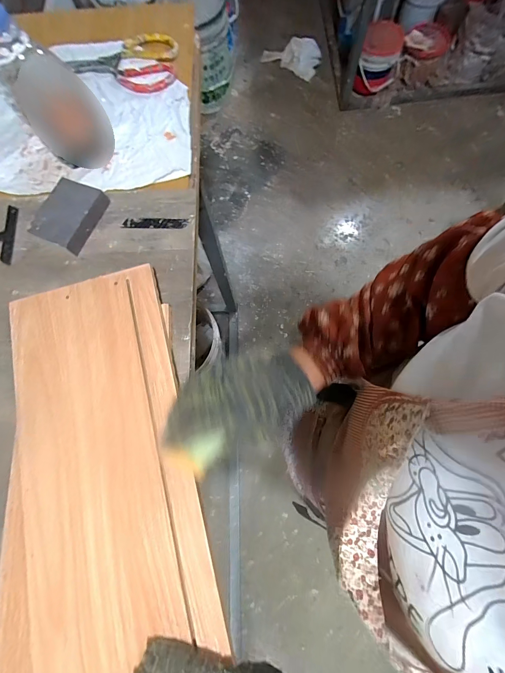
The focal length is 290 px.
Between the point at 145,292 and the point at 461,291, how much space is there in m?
0.331

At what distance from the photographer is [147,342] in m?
0.353

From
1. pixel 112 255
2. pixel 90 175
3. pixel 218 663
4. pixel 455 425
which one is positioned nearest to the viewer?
pixel 455 425

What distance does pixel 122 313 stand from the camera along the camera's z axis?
14.22 inches

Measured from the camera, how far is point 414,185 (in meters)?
1.362

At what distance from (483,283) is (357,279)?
3.611ft

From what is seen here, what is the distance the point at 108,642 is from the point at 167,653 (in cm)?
6.5

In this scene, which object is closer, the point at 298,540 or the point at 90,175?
the point at 90,175

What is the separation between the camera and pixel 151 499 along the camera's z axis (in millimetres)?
307

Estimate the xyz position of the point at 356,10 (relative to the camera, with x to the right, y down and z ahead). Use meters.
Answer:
(0.486, -1.528, 1.367)

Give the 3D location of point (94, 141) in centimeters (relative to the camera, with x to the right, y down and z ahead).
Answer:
(-24.0, -29.6, 44.3)

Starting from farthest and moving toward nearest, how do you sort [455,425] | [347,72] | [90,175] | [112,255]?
[347,72]
[90,175]
[112,255]
[455,425]

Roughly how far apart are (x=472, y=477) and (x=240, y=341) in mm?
1068

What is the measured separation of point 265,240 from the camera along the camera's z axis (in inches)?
52.60

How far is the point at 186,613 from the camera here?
0.921 ft

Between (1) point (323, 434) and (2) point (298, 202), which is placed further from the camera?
(2) point (298, 202)

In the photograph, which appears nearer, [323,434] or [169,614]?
[169,614]

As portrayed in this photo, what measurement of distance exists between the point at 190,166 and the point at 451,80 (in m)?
1.698

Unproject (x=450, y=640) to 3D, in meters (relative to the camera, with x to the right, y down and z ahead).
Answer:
(0.113, 0.173, 0.166)

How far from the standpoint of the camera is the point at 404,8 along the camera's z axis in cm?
132.9

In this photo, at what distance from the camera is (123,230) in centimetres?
41.9

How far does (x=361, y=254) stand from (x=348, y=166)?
481 mm

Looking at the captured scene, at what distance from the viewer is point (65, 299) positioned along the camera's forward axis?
1.201ft
